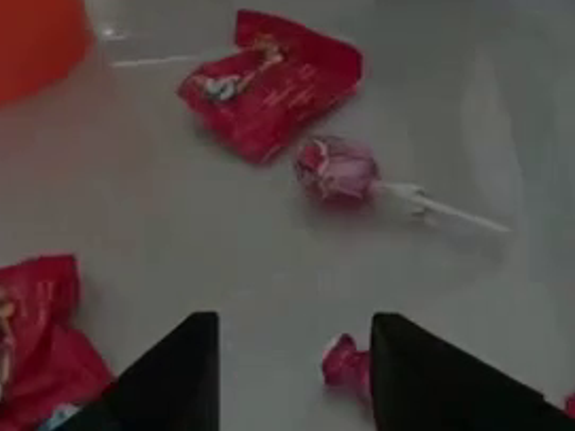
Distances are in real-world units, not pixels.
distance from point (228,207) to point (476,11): 17.7 cm
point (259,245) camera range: 27.3 cm
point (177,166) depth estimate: 31.7 cm
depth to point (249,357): 23.6 cm
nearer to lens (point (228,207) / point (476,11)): Point (228,207)
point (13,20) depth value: 35.3 cm
